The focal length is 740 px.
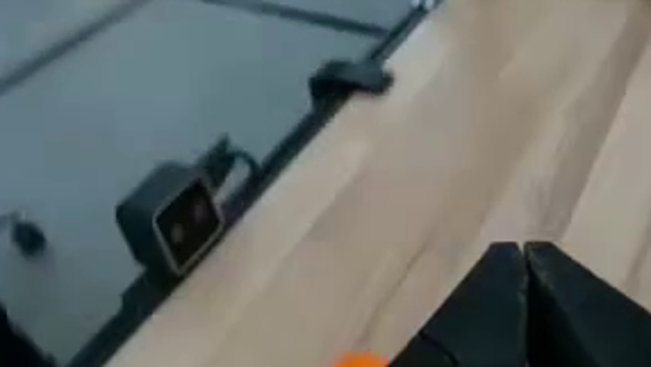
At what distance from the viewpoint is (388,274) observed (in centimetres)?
41.1

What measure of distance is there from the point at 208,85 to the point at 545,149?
182.3cm

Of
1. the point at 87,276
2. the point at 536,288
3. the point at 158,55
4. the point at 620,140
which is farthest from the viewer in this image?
the point at 158,55

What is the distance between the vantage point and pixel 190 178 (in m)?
0.418

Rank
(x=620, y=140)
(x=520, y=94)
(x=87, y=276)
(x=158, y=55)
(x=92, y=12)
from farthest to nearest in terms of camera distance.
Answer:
(x=92, y=12) → (x=158, y=55) → (x=87, y=276) → (x=520, y=94) → (x=620, y=140)

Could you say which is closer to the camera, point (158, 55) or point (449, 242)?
point (449, 242)

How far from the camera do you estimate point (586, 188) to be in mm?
435

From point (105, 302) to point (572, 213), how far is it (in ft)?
4.440

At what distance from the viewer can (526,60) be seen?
1.805 feet

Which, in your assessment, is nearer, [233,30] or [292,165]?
[292,165]

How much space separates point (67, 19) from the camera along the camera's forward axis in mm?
2630

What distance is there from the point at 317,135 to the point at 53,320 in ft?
4.123

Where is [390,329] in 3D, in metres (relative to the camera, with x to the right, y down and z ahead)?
(0.035, 0.075, 0.383)

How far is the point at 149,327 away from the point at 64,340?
124.4cm

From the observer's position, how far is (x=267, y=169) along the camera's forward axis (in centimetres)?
49.5

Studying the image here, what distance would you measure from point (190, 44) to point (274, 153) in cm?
197.3

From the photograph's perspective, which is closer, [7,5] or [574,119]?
[574,119]

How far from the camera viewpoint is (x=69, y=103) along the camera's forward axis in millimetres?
2235

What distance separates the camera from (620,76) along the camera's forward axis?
1.698 feet

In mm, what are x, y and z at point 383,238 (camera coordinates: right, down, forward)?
(35, 32, 432)

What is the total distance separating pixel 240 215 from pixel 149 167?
1.531 m

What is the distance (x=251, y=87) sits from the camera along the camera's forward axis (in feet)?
7.108

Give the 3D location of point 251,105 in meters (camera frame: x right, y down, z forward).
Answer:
(-0.196, -0.216, 2.096)
